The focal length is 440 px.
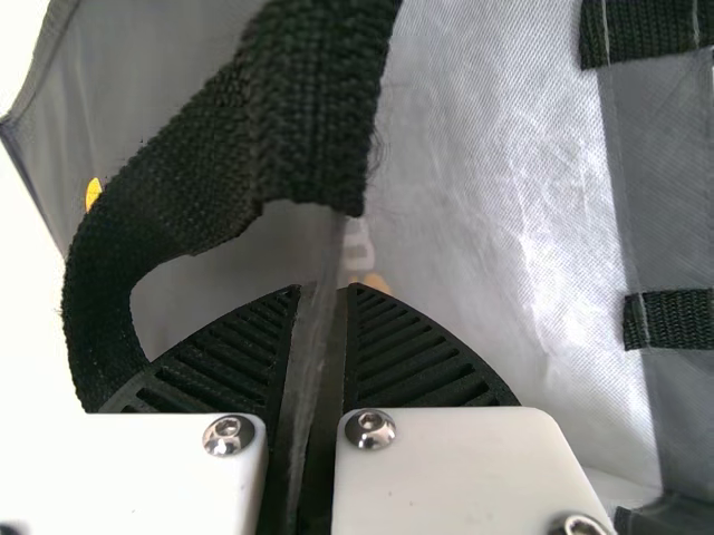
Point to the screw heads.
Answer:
[370, 429]

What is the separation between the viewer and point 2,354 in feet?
1.144
